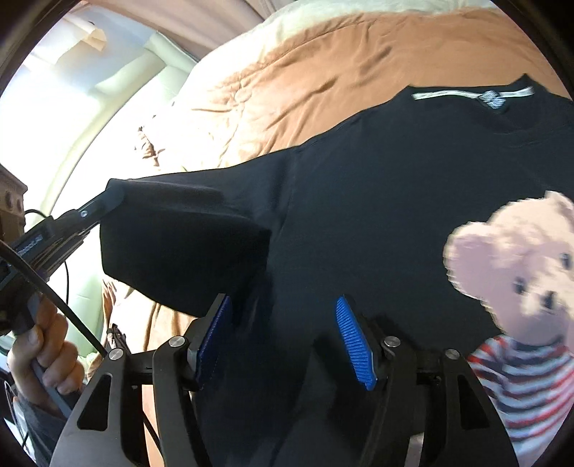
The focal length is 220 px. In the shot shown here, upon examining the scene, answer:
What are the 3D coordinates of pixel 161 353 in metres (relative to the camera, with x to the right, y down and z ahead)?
(-0.045, 0.042, 0.066)

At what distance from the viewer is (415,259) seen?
12.7cm

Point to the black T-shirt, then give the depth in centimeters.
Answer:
(377, 187), 15.6 centimeters

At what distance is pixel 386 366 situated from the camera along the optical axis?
0.215 ft

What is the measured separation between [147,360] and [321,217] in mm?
152

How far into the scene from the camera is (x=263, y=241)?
19.6cm

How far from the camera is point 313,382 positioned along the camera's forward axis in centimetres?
12.7

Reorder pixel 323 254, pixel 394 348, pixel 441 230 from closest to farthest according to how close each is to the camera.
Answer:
pixel 394 348
pixel 441 230
pixel 323 254

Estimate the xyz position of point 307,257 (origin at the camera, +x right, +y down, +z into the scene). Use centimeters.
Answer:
(1.7, 1.4, 17.4)

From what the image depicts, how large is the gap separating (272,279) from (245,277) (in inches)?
0.94

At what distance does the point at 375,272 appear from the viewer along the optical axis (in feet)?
0.464

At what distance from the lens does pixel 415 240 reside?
0.130m

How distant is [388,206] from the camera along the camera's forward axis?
14.8 centimetres

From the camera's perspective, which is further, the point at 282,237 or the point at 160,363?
the point at 282,237

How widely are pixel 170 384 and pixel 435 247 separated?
15.1 cm

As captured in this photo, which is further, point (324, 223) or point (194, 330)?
point (324, 223)

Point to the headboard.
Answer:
(118, 104)

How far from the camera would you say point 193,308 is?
0.164m

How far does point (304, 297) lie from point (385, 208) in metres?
0.087
